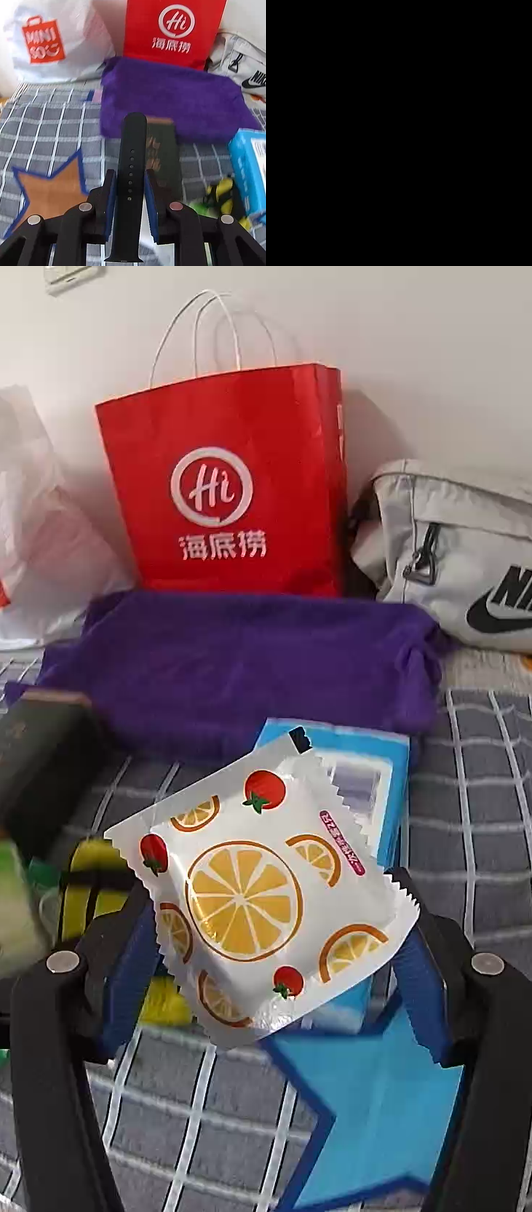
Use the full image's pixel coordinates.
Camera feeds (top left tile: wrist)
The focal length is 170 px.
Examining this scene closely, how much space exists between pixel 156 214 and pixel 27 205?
223mm

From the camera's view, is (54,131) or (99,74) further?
(99,74)

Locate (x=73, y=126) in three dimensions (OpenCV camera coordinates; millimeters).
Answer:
(-111, -11, 299)

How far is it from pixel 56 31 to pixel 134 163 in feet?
0.87

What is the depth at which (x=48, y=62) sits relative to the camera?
28.9 cm

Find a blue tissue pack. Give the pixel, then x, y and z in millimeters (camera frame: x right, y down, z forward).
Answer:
(255,169), at (207, 61, 225)

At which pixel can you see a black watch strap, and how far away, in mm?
(130, 161), 125 mm

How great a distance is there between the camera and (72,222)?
65 millimetres

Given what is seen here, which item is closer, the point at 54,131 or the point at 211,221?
the point at 211,221

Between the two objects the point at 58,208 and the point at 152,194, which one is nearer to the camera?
the point at 152,194

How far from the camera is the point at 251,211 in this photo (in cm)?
20.7

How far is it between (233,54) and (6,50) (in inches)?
28.76

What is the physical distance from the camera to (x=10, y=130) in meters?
0.27

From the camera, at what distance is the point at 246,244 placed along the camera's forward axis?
0.05 m

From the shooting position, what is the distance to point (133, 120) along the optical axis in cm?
14.2

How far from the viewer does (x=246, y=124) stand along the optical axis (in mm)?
335

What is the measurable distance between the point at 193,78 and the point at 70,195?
1.306ft

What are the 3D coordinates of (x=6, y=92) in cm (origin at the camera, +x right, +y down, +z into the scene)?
(-53.0, -17.0, 54.9)

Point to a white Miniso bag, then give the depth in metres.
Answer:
(49, 31), 0.232 metres

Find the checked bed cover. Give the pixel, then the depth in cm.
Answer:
[44, 133], 28.2 cm

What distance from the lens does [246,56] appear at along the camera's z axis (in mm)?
368
